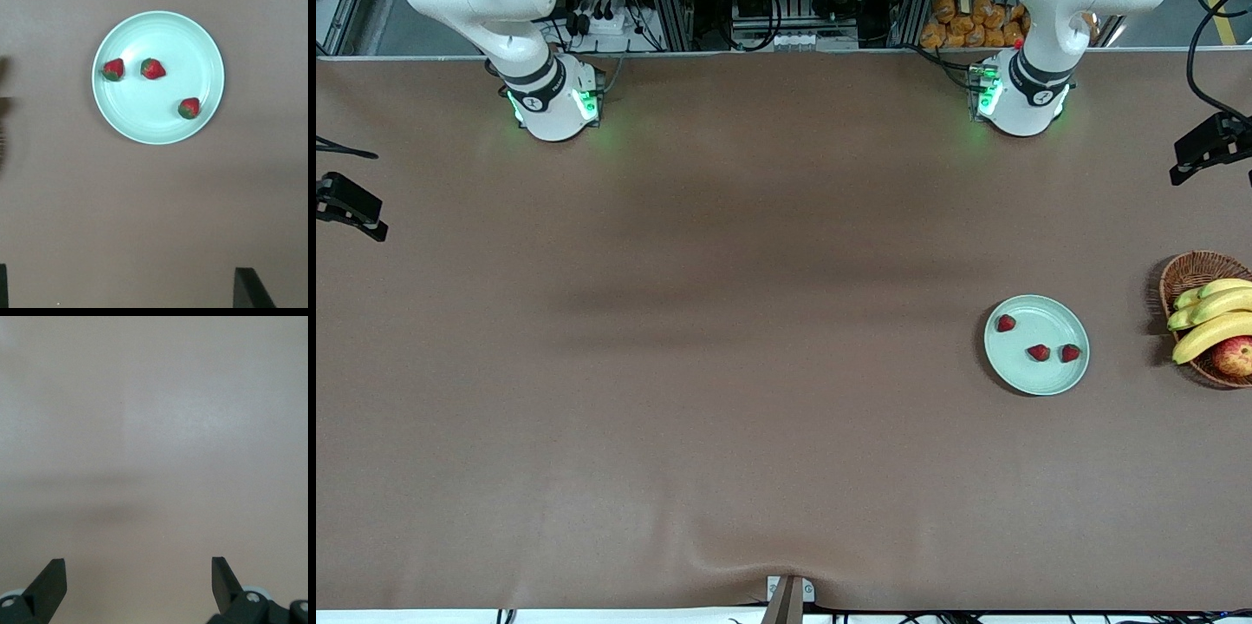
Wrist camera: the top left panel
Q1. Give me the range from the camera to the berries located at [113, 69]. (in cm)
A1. 56.6

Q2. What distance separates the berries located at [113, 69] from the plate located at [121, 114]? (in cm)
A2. 7.5

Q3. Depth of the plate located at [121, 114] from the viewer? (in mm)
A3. 604

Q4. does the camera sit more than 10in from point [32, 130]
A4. yes

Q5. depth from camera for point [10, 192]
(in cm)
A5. 63.7

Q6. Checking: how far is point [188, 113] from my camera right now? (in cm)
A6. 58.3

